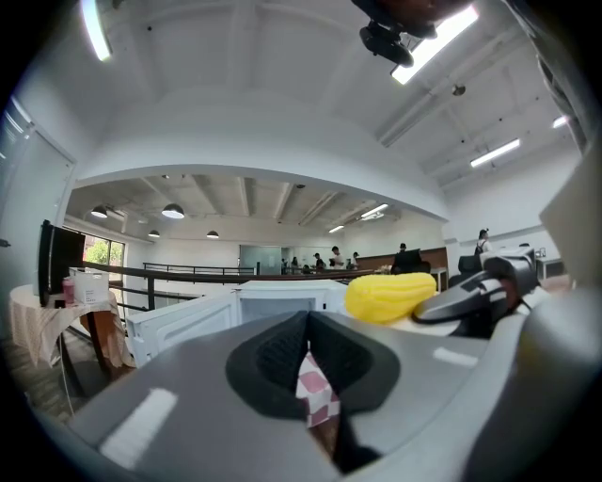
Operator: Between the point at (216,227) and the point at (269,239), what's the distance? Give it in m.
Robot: 1.97
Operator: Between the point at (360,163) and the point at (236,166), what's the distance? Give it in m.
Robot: 1.80
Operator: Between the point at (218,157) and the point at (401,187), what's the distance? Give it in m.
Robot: 2.91
